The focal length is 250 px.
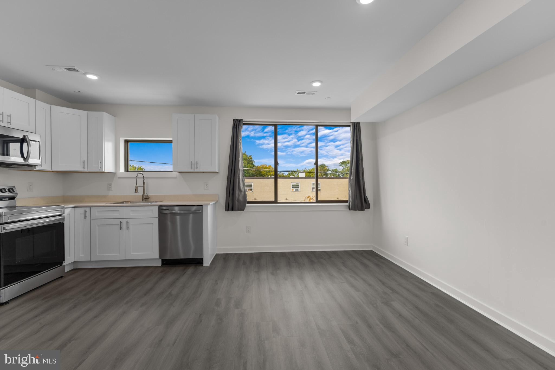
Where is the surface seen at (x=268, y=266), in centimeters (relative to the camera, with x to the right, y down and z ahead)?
(-14, 120, 364)

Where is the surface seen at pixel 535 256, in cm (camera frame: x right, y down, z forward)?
(197, 54, 190)

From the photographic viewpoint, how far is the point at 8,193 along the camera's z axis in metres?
3.00

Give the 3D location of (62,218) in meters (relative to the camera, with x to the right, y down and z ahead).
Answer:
(-2.74, 0.43, 3.17)

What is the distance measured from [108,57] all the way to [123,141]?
1908 mm

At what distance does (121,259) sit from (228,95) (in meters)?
2.85

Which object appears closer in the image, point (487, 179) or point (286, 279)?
point (487, 179)

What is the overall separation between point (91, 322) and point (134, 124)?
3116mm

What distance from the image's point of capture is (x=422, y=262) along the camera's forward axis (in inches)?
126

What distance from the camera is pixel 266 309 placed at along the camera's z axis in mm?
2406

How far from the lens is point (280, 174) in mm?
4684

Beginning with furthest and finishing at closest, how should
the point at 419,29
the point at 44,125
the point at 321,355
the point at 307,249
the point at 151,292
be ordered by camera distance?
1. the point at 307,249
2. the point at 44,125
3. the point at 151,292
4. the point at 419,29
5. the point at 321,355

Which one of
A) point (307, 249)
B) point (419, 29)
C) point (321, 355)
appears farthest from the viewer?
point (307, 249)

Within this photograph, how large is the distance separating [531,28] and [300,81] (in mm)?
2132

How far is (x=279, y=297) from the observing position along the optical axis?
2658 millimetres

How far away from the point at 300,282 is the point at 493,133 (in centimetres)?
248

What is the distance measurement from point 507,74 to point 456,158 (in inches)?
33.6

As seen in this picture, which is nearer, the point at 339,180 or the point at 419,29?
the point at 419,29

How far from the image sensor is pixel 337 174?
188 inches

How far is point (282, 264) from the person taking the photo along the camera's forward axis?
12.2 ft

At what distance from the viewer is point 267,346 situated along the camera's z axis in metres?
1.84

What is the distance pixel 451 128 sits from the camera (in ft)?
8.89

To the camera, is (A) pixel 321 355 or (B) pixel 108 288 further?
(B) pixel 108 288
